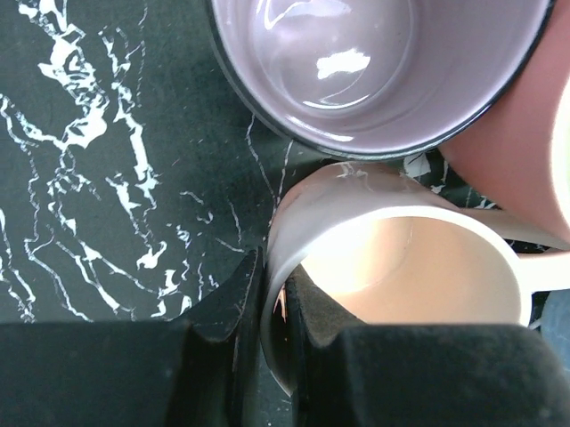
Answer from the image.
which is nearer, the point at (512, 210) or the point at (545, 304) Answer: the point at (512, 210)
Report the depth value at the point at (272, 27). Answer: roughly 163 millimetres
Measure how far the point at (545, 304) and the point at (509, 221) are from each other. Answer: roughly 63 millimetres
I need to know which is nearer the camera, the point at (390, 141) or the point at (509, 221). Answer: the point at (390, 141)
